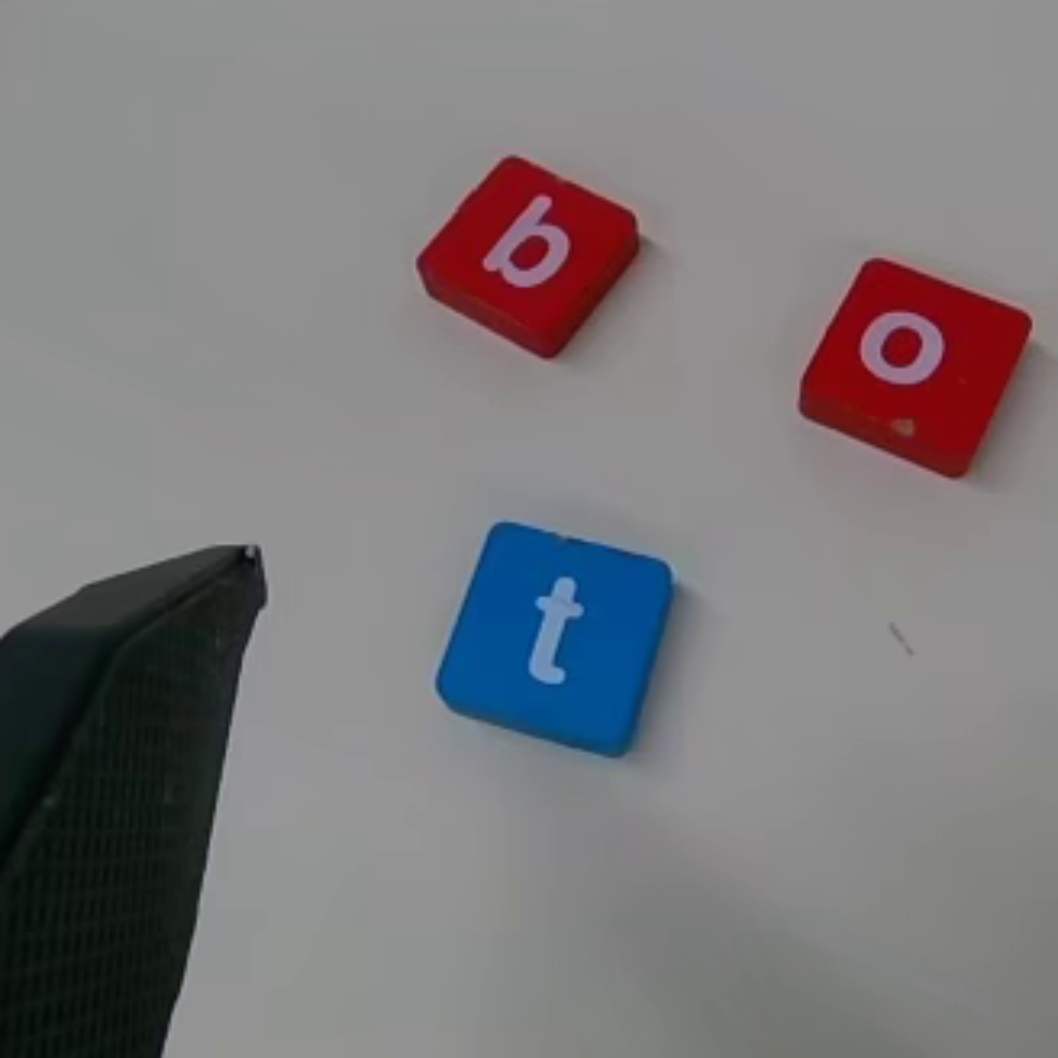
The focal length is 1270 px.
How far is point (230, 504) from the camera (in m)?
0.217
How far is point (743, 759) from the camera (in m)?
0.186
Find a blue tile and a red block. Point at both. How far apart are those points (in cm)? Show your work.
Blue tile: at (559, 627), depth ≈ 19.4 cm
Red block: at (911, 369), depth ≈ 20.6 cm
Gap in the image plane ≈ 7.0 cm
Depth gap = 20.6 − 19.4 = 1.2 cm
Total distance = √(gap in the image plane² + depth gap²) = √(7.0² + 1.2²) = 7.1 cm
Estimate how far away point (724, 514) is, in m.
0.205
